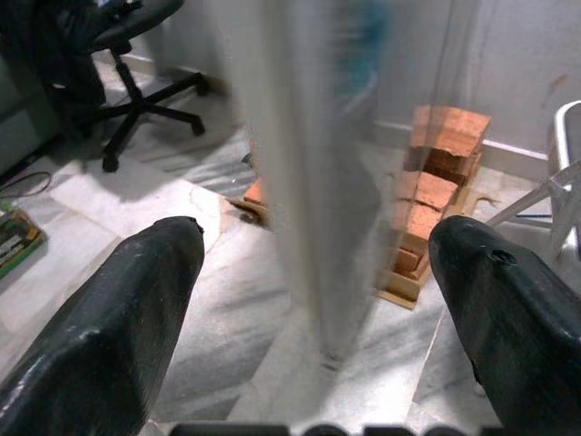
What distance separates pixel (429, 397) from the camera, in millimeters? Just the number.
726
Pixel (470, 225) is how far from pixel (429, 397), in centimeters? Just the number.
76.1
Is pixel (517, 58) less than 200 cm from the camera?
Yep.
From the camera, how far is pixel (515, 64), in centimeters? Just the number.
87.9
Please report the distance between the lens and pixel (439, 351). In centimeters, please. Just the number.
77.8
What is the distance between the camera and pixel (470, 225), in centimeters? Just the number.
9.1
